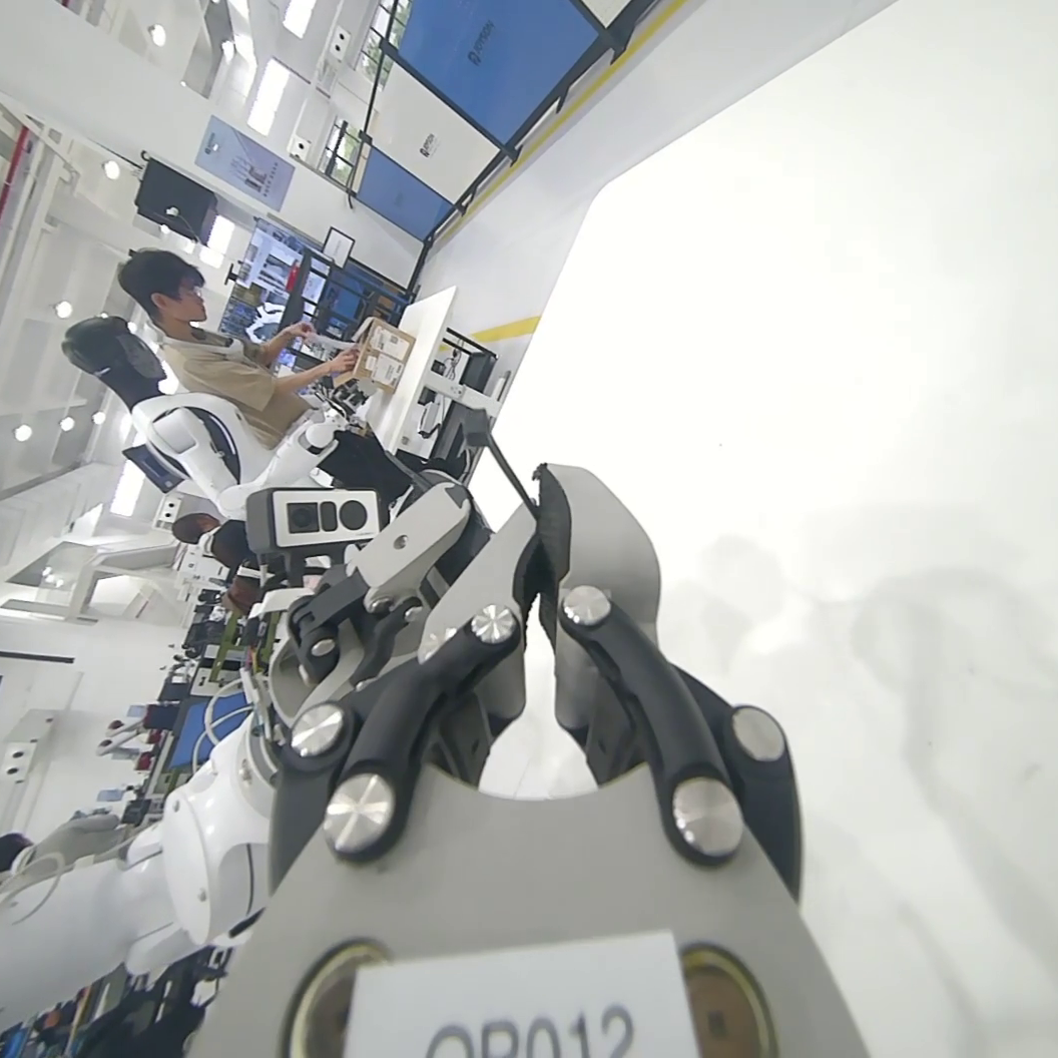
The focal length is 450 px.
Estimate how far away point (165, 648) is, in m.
4.394
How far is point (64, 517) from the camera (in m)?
4.291
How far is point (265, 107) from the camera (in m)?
4.044
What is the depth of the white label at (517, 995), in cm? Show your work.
True size ~ 3.3 cm
Endpoints: (353, 995), (685, 995)
Size in pixels = 685 - 353 = 332 px
Distance from the camera = focal length * true size / size in pixels = 450 * 3.3 / 332 = 4.5 cm
